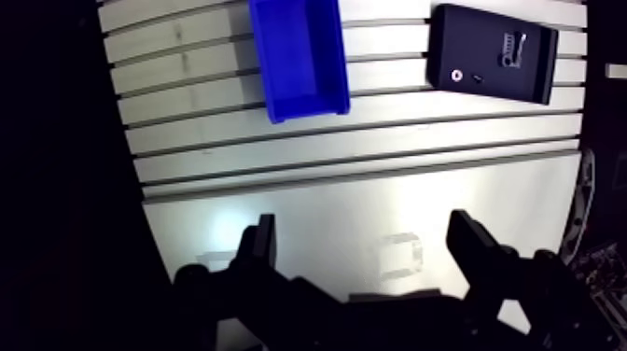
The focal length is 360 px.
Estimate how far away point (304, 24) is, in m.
0.452
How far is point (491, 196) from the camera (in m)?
0.557
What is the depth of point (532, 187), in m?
0.552
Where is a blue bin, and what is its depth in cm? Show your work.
Pixel: (297, 53)
Opposite edges: (258, 62), (343, 51)
Size in pixels = √((343 - 258)² + (62 - 51)²) = 86 px
Real size ≈ 10.2 cm
Distance from the camera = focal length × real size / size in pixels = 360 × 10.2 / 86 = 42.7 cm
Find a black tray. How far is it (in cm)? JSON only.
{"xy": [493, 52], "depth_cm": 45.9}
